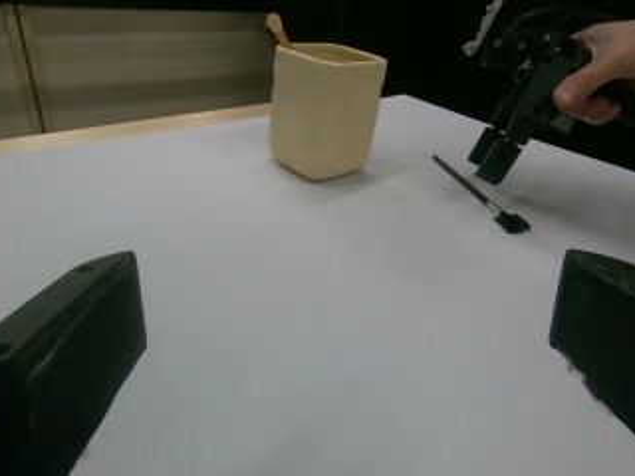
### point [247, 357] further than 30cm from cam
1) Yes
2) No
2) No

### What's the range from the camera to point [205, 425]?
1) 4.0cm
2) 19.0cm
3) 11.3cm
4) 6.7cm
2) 19.0cm

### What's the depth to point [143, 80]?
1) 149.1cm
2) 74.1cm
1) 149.1cm

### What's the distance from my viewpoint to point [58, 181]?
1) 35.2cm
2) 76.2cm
1) 35.2cm

